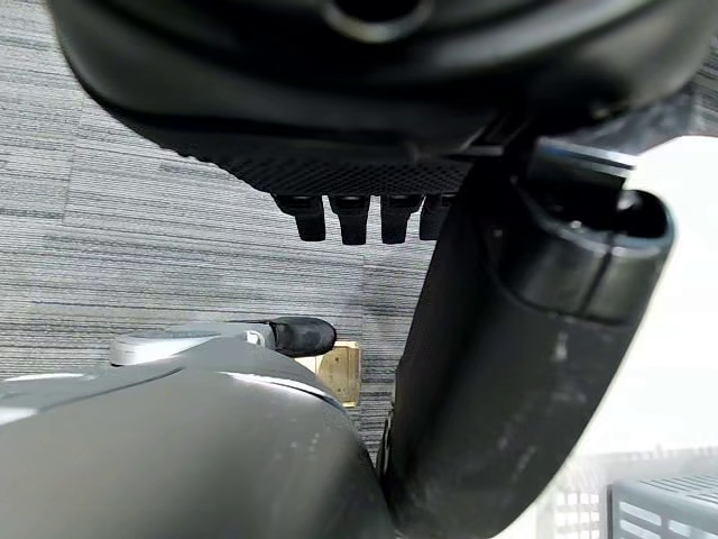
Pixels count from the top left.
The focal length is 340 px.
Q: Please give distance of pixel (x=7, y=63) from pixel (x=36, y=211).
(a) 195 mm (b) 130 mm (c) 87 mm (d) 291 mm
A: d
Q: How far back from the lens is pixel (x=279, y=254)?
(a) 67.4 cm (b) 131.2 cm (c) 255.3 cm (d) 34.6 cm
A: a
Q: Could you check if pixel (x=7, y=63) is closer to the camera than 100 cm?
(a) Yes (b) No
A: a
